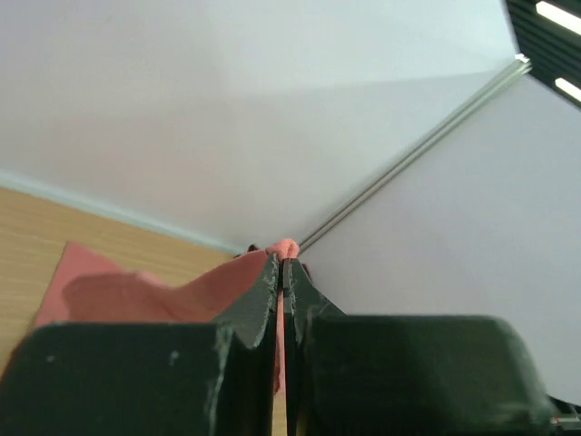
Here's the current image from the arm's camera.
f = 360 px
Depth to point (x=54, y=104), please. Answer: about 62.2 cm
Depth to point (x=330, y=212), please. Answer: about 114.3 cm
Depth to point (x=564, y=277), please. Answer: about 77.0 cm
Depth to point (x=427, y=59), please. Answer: about 81.2 cm
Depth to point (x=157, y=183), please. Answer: about 82.9 cm
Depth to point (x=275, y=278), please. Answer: about 11.9 cm
